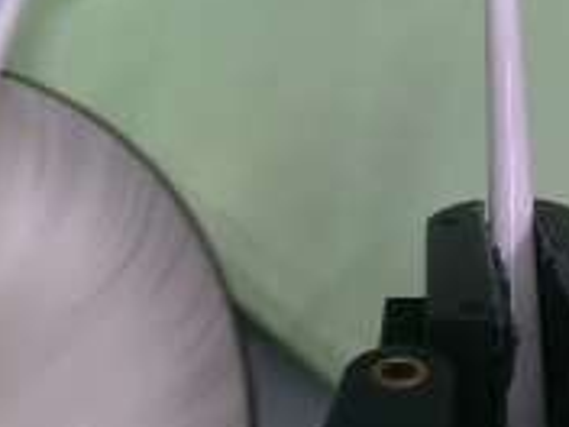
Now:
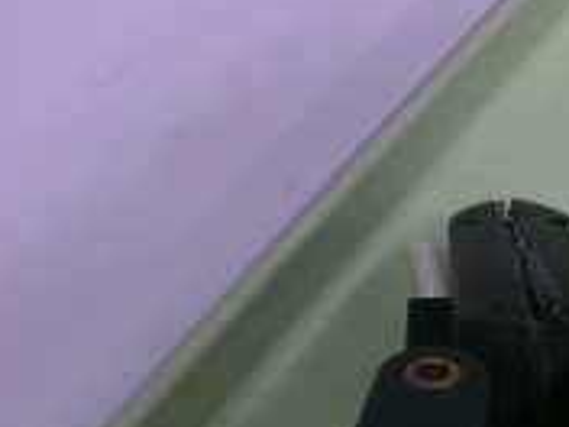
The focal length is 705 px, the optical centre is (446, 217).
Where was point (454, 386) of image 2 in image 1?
on the gripper
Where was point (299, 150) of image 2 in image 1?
out of view
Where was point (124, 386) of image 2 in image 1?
out of view
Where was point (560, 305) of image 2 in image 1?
on the gripper
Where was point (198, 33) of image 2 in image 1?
out of view
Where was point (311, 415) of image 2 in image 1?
out of view
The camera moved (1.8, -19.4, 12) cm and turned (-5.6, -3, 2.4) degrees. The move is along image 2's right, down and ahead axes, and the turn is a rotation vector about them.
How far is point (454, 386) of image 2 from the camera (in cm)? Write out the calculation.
Match in image 1: it moves with the camera, so can't triangulate
Estimated depth ≈ 6.8 cm
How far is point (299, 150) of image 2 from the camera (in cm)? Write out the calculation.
Match in image 1: out of view, so can't triangulate
Estimated depth ≈ 13.2 cm
